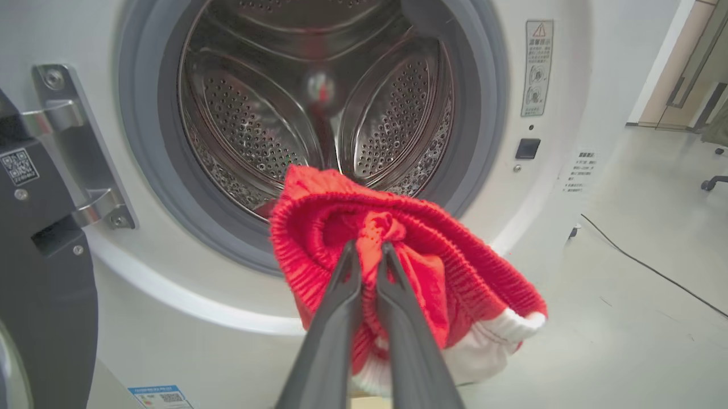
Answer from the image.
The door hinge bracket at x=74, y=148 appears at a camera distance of 194 mm.
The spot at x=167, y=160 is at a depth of 218 mm.
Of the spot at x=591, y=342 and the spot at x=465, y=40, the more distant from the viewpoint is the spot at x=591, y=342.
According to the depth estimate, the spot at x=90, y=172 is 207 mm from the camera.
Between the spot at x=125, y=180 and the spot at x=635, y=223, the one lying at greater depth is the spot at x=635, y=223.
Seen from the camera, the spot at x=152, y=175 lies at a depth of 220 mm.
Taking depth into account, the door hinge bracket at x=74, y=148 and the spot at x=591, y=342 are 891 mm apart.
